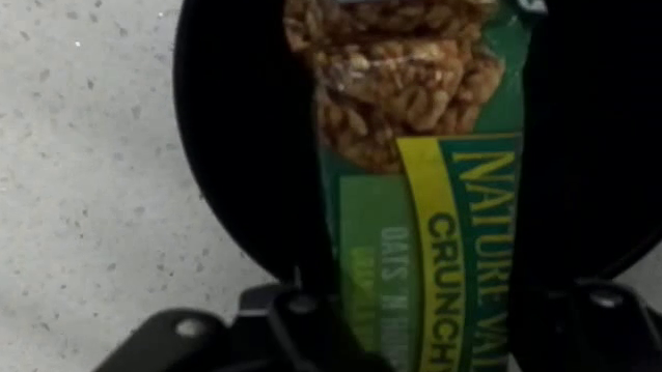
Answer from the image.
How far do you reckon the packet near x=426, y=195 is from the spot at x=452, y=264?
About 0.014 m

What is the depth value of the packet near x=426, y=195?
About 0.140 m

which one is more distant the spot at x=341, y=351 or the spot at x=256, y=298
The spot at x=256, y=298

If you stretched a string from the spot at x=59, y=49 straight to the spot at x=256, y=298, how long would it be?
About 0.127 m

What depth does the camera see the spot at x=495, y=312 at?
About 0.147 m

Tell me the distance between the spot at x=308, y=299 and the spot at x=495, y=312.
About 0.039 m

